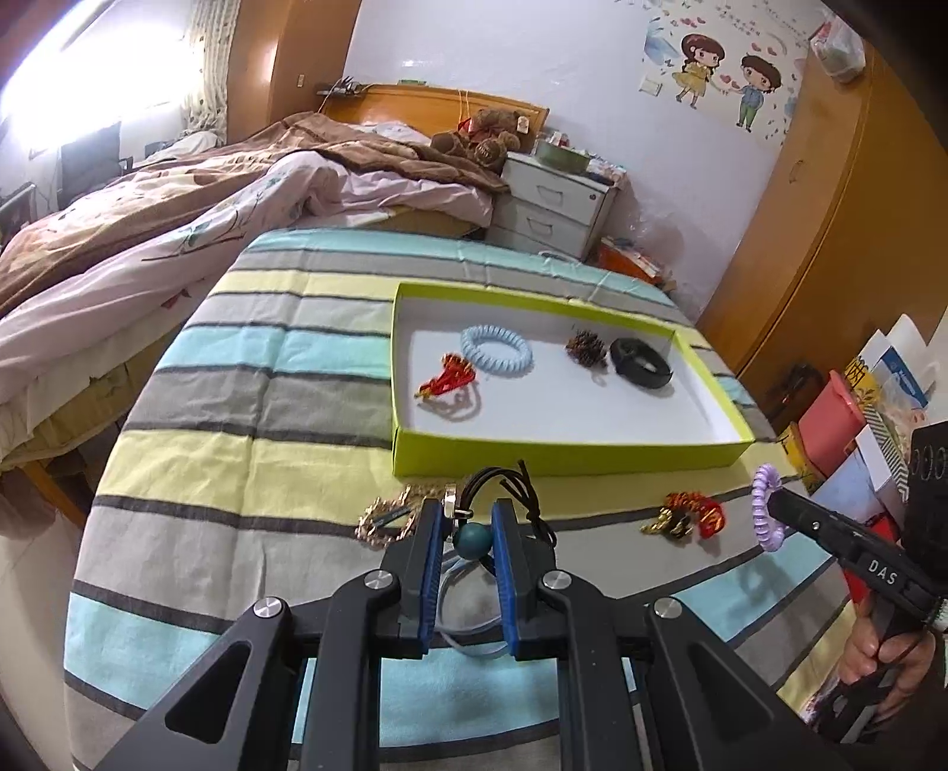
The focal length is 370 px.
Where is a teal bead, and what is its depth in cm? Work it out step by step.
Pixel: (475, 539)
Endpoints: (472, 522), (472, 560)
Apparent size = 560 - 522 = 38 px
Actual size ≈ 1.3 cm
Distance = focal length * actual size / apparent size = 370 * 1.3 / 38 = 12.7 cm
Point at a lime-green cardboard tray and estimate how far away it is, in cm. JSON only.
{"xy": [419, 454], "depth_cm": 17.1}
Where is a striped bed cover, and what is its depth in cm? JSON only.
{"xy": [248, 461], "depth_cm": 16.1}
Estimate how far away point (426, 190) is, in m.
0.914
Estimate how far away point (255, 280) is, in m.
0.279
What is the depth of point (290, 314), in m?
0.252
